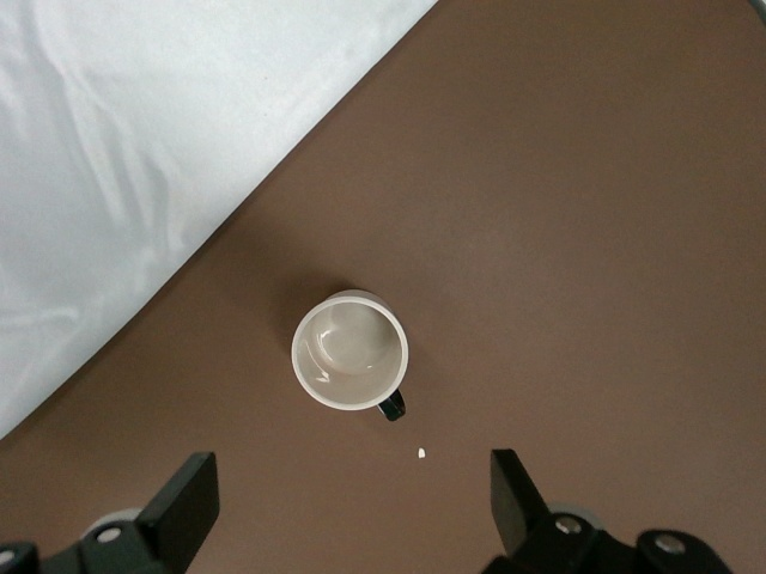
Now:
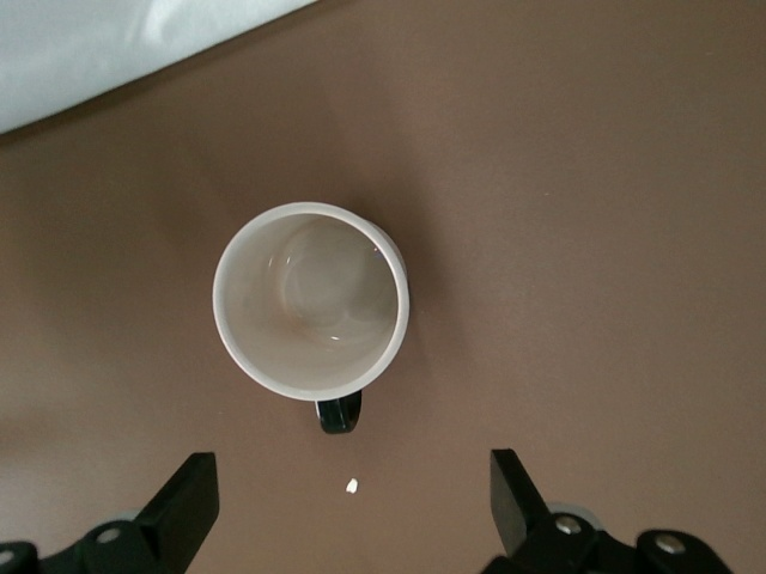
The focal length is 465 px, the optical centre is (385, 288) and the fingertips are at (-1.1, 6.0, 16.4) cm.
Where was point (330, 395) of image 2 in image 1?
[379, 400]
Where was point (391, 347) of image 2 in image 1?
[404, 357]
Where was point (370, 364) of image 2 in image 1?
[396, 372]
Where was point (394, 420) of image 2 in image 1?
[427, 399]
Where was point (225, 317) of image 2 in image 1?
[306, 381]
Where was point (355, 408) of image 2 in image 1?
[400, 400]
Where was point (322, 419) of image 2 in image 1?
[384, 412]
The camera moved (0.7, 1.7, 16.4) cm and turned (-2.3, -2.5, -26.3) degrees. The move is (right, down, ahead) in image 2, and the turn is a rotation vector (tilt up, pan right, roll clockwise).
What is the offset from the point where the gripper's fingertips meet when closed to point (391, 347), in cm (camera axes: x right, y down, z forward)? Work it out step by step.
Match in image 1: (404, 357)
Lens distortion: small
Corrected for the turn = (404, 357) rotated by (2.3, 2.5, 26.3) degrees = (395, 345)
Shift in x = 395 - 391 = 4 px, too small to triangulate
Estimated depth ~ 22.2 cm
Right of the camera = (x - centre x) * depth / focal length = (391 - 385) * 22.2 / 465 = 0.3 cm
Down from the camera = (y - centre y) * depth / focal length = (347 - 288) * 22.2 / 465 = 2.8 cm
Offset = (right, down, depth) - fingertips = (0.3, 2.8, 22.2) - (-1.1, 6.0, 16.4) = (1.4, -3.2, 5.8) cm
Would the fingertips close on that exact spot? no
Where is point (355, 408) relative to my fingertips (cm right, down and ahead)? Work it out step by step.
Match in image 1: (400, 400)
Lens distortion: small
Corrected for the turn = (400, 400) rotated by (2.3, 2.5, 26.3) degrees = (373, 381)
Shift in y = 381 - 408 = -27 px
Pixels from centre = 381 - 288 = 93 px
Depth = (focal length * move down - pixels from centre * move ahead) / shift = (465 * 1.7 - 93 * 16.4) / (-27) = (790.5 - 1525.2) / (-27) = -734.7 / (-27) = 27.2 cm
Right of the camera = (x - centre x) * depth / focal length = (355 - 385) * 27.2 / 465 = -1.8 cm
Down from the camera = (y - centre y) * depth / focal length = (408 - 288) * 27.2 / 465 = 7.0 cm
Offset = (right, down, depth) - fingertips = (-1.8, 7.0, 27.2) - (-1.1, 6.0, 16.4) = (-0.7, 1.0, 10.8) cm
Would the fingertips close on that exact spot? no
